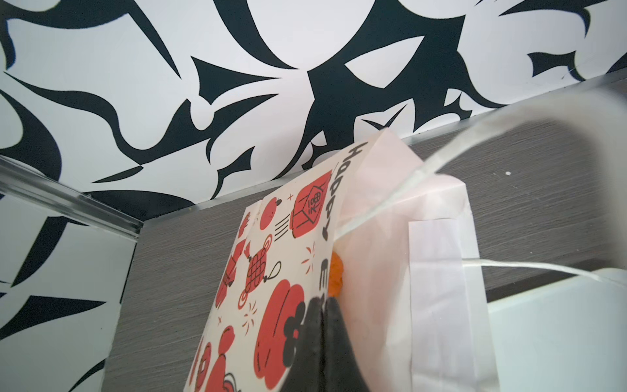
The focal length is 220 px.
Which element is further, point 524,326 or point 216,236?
point 216,236

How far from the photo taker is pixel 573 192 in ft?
1.06

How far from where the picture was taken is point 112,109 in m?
0.31

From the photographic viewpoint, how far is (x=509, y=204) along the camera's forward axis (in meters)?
0.34

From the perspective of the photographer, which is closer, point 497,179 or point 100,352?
point 497,179

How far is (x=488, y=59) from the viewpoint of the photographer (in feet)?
1.18

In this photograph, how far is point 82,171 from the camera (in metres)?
0.38

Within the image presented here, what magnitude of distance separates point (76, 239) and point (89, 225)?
0.03 m

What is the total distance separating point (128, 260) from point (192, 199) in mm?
201

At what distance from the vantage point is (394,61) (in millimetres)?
333

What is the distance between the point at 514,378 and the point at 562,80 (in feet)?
1.63

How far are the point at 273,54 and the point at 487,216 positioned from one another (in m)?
0.38

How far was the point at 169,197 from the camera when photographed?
0.47 m

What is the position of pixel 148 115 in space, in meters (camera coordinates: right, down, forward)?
(-0.258, -0.100, 0.324)

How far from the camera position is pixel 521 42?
34.6 centimetres

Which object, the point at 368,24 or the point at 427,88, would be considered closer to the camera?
the point at 368,24

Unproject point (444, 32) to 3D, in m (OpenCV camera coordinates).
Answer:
(0.177, -0.208, 0.314)

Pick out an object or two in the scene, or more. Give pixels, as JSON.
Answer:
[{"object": "fake bread", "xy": [336, 275]}]
